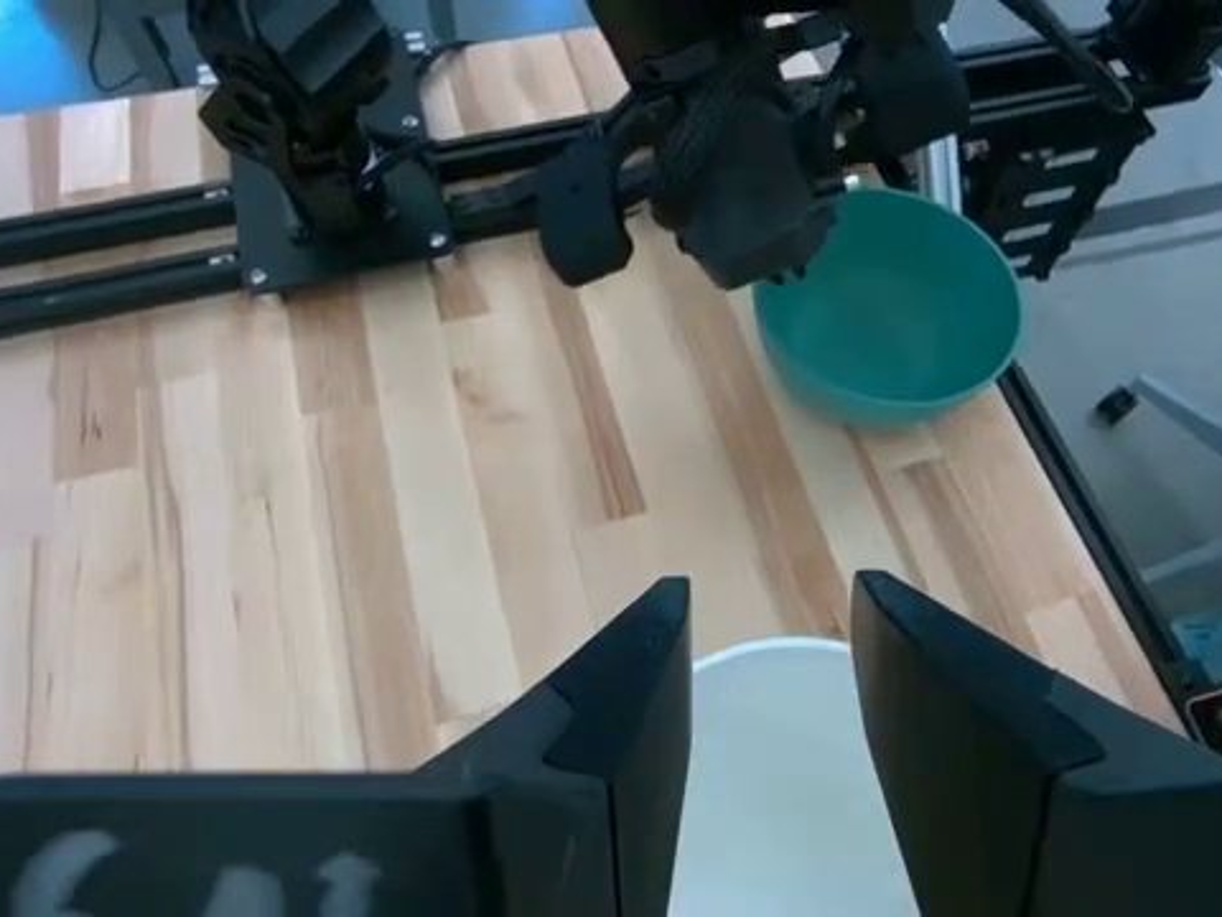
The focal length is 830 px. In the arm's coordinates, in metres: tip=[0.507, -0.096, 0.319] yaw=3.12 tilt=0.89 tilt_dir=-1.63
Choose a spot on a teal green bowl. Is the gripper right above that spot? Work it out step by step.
Teal green bowl: at (884, 332)
Going straight down, the gripper lands at: (685, 858)
Error right in the image ≈ 0.120 m
Error up in the image ≈ 0.294 m
Image right, in the arm's axes = (cos(yaw), sin(yaw)) = (cos(3.12), sin(3.12)) = (-1.000, 0.022)
Image up, in the arm's axes = (-sin(yaw), cos(yaw)) = (-0.022, -1.000)
Move = error right × image right + error up × image up = 0.120 × (-1.000, 0.022) + 0.294 × (-0.022, -1.000) = (-0.126, -0.291) m
Goal = tip + move = (0.507, -0.096) + (-0.126, -0.291) = (0.381, -0.387) m
Distance to move = √((-0.126)² + (-0.291)²) = 0.317 m
Lined up (within 0.02 m)? 0.317 ≥ 0.02, so no
